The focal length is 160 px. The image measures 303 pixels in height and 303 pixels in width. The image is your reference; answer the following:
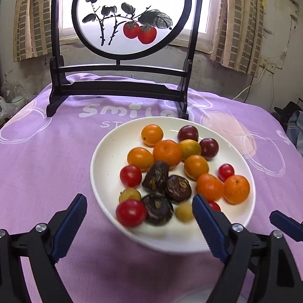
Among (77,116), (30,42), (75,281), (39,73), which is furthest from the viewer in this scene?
(39,73)

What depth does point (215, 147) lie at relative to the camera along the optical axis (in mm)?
257

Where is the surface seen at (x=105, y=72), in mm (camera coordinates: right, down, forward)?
(-295, -526, 907)

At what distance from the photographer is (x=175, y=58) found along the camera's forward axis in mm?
852

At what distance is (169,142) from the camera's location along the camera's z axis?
0.235 meters

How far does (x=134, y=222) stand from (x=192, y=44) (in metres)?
0.368

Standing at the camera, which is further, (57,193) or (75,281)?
(57,193)

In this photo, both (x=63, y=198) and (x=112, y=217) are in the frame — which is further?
(x=63, y=198)

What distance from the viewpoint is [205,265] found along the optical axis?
14.7 centimetres

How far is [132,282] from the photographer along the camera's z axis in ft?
0.412

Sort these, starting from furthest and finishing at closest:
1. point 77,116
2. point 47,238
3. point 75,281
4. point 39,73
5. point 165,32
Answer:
point 39,73, point 77,116, point 165,32, point 75,281, point 47,238

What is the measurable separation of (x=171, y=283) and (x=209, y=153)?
0.208m

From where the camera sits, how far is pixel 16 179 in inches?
7.21

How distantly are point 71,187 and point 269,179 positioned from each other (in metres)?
0.376

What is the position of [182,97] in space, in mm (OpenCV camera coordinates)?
(78, -132, 366)

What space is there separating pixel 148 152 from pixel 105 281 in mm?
181

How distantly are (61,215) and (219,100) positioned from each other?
527mm

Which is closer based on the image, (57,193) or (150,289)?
(150,289)

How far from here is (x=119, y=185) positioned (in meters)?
0.212

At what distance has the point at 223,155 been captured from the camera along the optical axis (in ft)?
0.913

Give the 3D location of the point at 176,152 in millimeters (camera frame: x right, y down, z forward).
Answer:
(36, 1, 230)

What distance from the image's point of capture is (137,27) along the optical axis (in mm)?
258

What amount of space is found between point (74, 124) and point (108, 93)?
132mm
